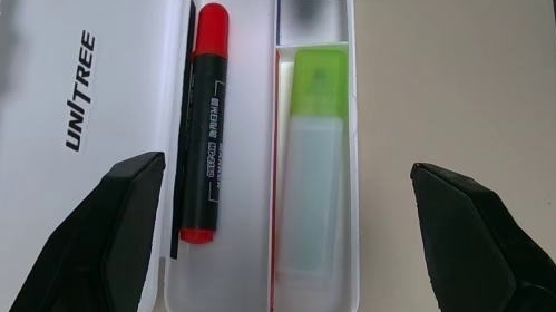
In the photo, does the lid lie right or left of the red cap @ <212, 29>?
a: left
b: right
a
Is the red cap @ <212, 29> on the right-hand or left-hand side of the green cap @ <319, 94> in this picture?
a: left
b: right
a
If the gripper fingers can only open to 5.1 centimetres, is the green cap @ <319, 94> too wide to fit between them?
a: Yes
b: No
b
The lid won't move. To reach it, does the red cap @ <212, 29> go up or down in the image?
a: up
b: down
b
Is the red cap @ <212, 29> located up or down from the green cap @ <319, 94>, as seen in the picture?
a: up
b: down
a
